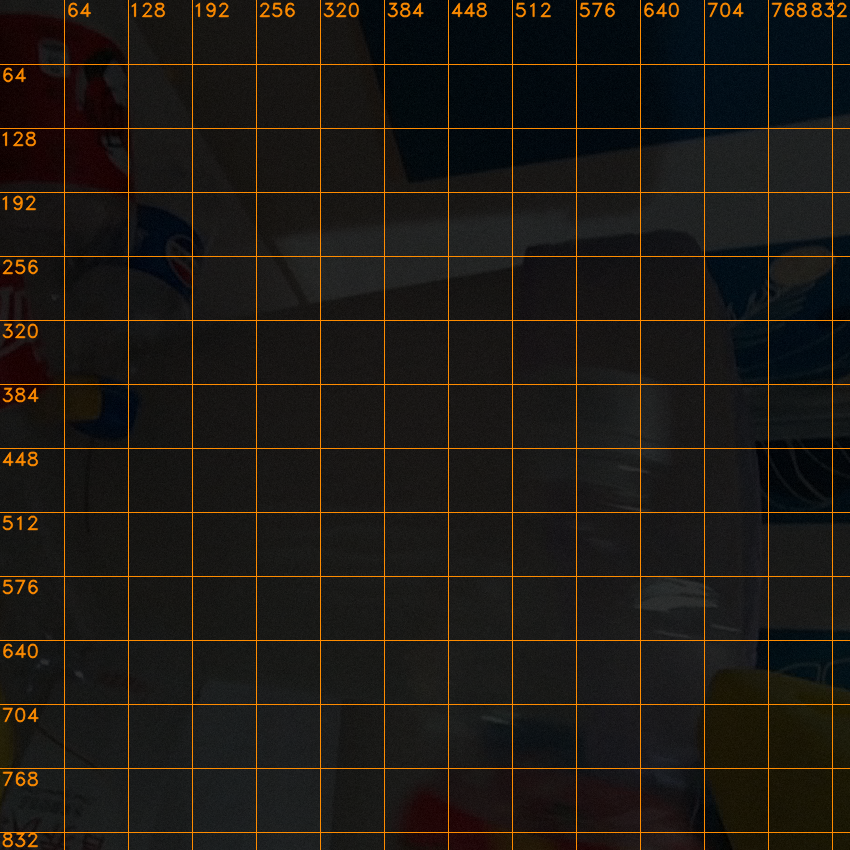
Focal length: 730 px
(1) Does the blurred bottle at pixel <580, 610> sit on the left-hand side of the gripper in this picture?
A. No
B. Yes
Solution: A
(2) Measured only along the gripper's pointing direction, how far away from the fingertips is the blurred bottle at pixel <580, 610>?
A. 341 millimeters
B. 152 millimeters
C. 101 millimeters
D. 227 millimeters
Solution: B
